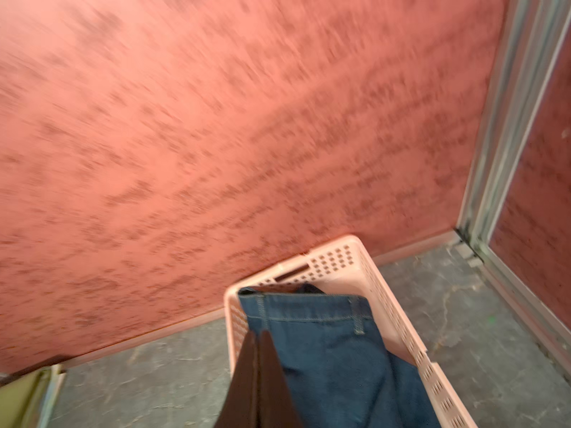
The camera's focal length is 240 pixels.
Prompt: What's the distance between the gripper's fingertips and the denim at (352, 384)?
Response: The gap is 0.322m.

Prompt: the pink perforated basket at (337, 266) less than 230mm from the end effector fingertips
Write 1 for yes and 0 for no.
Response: 0

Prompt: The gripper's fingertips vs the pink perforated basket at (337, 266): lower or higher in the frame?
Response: In the frame, the gripper's fingertips appear lower than the pink perforated basket at (337, 266).

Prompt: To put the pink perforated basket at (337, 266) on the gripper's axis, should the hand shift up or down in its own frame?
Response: Move the gripper down.

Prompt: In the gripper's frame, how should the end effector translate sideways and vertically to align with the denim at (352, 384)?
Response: Go 0.137m to the right and 0.262m down.

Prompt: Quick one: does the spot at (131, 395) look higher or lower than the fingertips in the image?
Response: The spot at (131, 395) is lower in the image.

